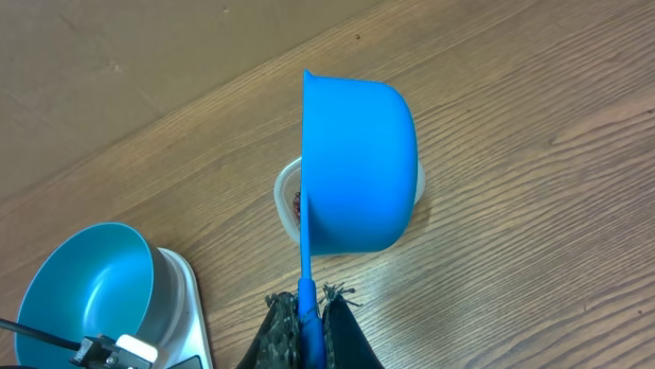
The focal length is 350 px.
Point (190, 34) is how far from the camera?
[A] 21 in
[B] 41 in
A

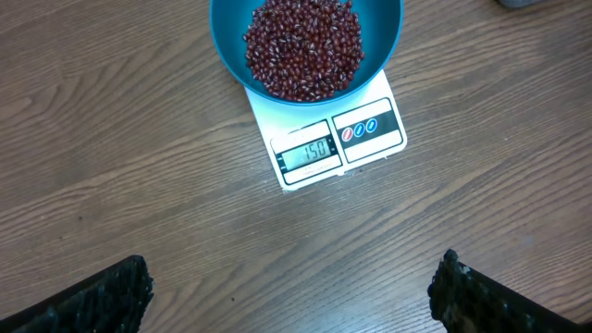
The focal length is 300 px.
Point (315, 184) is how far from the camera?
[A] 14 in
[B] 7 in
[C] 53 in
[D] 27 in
A

